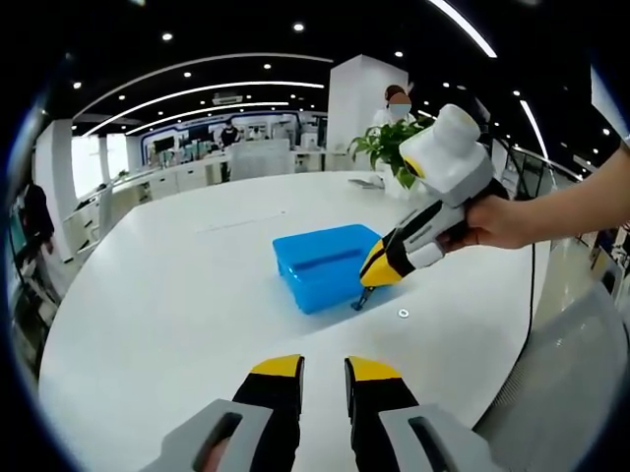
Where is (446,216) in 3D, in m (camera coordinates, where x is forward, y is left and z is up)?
(0.161, -0.106, 0.034)

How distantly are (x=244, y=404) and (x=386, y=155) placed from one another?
0.74m

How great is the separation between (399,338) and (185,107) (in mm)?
5827

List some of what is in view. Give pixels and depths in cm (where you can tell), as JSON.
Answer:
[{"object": "potted plant", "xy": [379, 147], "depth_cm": 65.3}, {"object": "person", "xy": [396, 103]}]

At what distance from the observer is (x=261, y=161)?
1474mm

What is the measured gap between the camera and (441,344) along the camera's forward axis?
217 mm

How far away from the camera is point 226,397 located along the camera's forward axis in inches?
6.07

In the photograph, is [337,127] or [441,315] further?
[337,127]

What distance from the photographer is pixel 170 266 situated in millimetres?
326

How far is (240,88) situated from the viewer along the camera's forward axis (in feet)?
11.39

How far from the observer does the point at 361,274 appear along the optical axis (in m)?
0.24

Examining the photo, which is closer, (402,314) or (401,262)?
(401,262)

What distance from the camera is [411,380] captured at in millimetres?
181

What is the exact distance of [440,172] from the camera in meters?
0.14

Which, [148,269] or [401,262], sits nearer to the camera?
[401,262]

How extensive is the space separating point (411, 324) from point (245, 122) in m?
5.47

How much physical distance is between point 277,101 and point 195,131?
84.12 inches

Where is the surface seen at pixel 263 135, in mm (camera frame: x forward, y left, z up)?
(4392, 1570, 2984)
